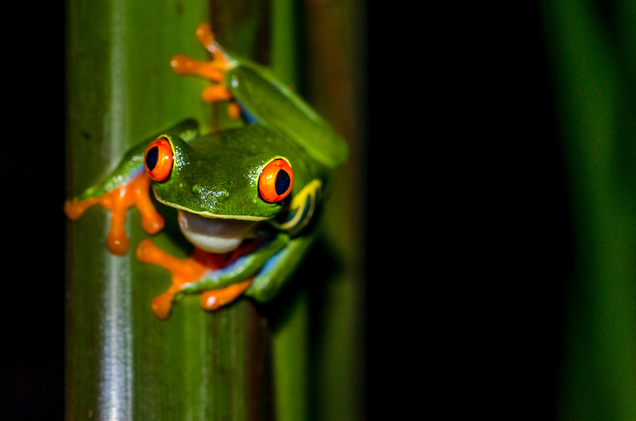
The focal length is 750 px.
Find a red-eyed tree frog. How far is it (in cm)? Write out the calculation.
Pixel: (227, 186)
Opposite edges: (153, 308), (288, 89)
Size in pixels = sqrt((288 - 153)^2 + (308 - 89)^2) = 257 px
Actual size: about 3.8 cm
Distance = focal length * actual size / size in pixels = 750 * 3.8 / 257 = 11.1 cm
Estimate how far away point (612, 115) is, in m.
0.081
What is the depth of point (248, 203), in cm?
10.7
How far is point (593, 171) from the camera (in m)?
0.080
